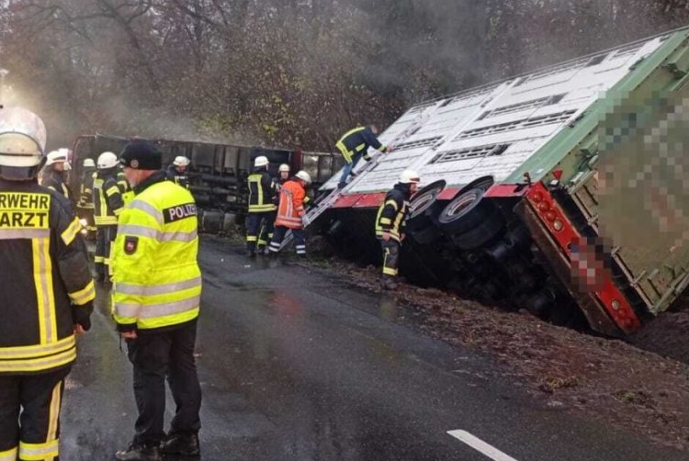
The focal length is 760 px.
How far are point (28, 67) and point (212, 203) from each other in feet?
71.6

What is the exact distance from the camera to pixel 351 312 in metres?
8.23

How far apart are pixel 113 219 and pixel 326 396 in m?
4.82

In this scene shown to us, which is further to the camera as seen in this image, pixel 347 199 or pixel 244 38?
pixel 244 38

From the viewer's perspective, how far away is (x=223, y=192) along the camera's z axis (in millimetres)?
15930

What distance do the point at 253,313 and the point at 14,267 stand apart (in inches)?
189

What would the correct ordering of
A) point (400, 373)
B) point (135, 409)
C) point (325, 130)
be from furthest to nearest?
point (325, 130) > point (400, 373) > point (135, 409)

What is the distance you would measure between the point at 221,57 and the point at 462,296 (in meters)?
16.1

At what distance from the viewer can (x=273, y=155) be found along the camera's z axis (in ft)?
49.7

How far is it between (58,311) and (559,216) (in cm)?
527

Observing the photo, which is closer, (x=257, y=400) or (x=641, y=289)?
(x=257, y=400)

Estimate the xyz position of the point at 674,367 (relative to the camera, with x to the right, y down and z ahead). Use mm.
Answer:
(2845, 1183, 6476)

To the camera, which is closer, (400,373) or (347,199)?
(400,373)

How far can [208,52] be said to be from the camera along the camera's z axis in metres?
28.5

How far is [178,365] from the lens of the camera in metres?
4.12

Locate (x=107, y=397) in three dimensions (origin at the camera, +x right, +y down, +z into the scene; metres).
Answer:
(-1.64, 1.15, 5.24)

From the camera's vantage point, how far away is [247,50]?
849 inches

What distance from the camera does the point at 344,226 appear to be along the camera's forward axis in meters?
12.5

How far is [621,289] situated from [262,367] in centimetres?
386

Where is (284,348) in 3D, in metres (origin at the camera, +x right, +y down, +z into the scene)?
(-0.53, 1.03, 6.62)

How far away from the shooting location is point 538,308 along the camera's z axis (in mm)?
8357

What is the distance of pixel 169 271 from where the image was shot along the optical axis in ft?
12.8

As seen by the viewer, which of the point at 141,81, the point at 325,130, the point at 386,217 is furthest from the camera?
the point at 141,81
